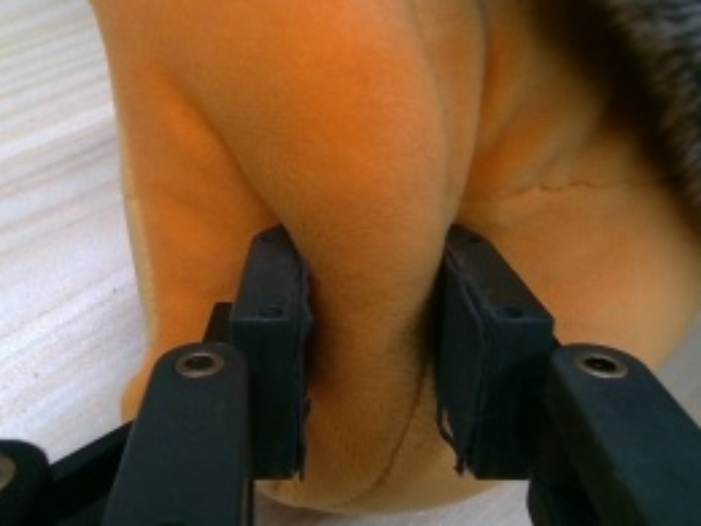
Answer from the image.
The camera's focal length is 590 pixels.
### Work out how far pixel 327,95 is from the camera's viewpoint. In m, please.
Relative to the camera, pixel 327,95 sits at a depth of 0.078 m.

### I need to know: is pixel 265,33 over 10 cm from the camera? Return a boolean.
false

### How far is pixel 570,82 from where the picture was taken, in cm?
In this image, the depth of pixel 570,82 is roughly 11.0 cm.

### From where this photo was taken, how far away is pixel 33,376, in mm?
The camera is separated from pixel 33,376 by 142 mm.

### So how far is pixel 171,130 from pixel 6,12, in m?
Taking depth into account, pixel 171,130 and pixel 6,12 are 0.159 m apart.

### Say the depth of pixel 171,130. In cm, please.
Pixel 171,130 is at a depth of 9.3 cm.

